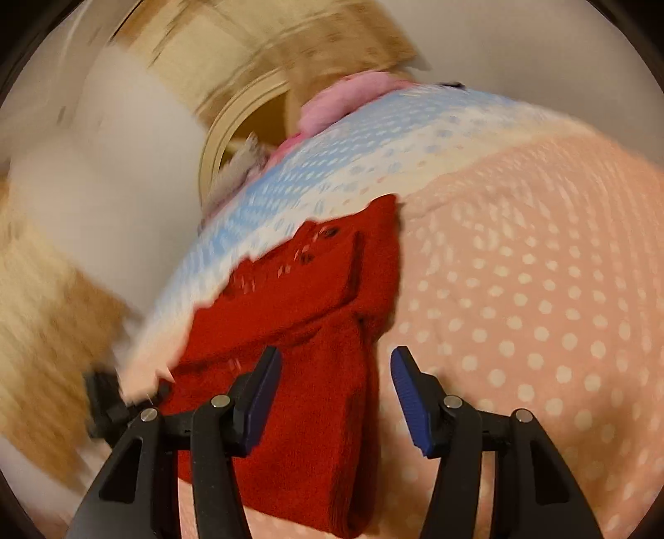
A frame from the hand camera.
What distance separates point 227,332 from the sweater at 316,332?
roughly 0.161 m
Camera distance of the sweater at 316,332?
roughly 0.224 m
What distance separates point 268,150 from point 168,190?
roughly 1.034 m
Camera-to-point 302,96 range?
roughly 1.332 m
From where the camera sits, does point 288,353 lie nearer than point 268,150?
yes
